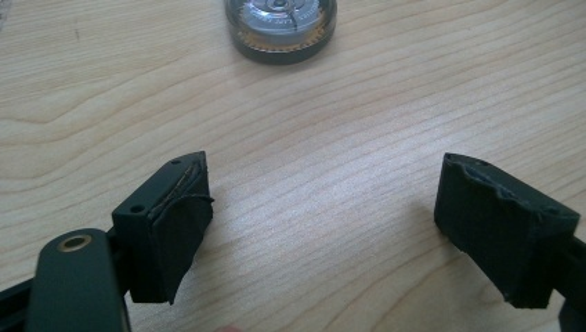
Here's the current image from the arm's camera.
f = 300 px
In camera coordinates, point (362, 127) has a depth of 12 centimeters.
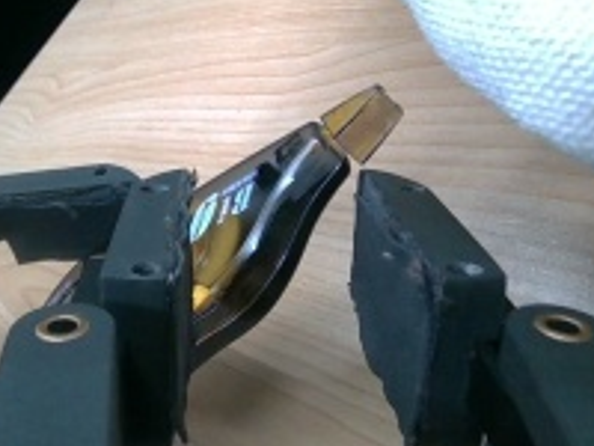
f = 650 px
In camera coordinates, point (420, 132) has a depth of 19 centimeters.
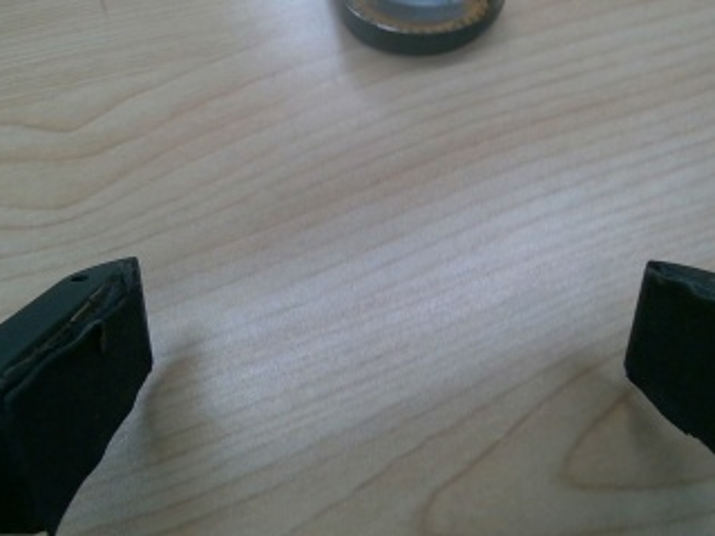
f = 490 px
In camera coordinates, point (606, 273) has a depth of 11 centimeters.
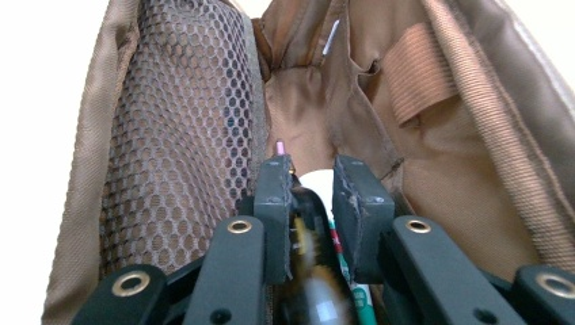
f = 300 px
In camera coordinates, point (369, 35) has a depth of 11 centimeters.
